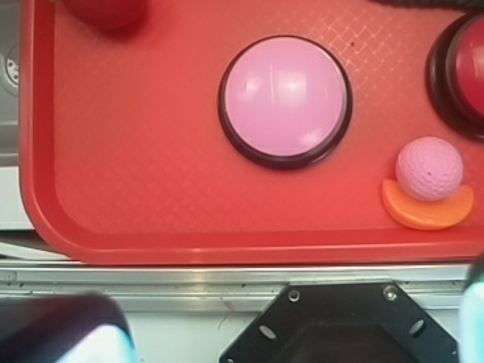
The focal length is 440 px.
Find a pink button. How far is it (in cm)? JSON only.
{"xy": [284, 100], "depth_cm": 25.4}
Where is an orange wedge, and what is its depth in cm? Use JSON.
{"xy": [426, 207], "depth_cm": 27.2}
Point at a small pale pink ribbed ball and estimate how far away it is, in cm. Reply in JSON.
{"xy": [430, 169], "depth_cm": 25.3}
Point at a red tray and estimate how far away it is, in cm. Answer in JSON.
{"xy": [139, 223], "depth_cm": 28.3}
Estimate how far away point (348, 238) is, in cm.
28.1
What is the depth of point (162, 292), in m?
0.279
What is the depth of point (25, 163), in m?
0.276
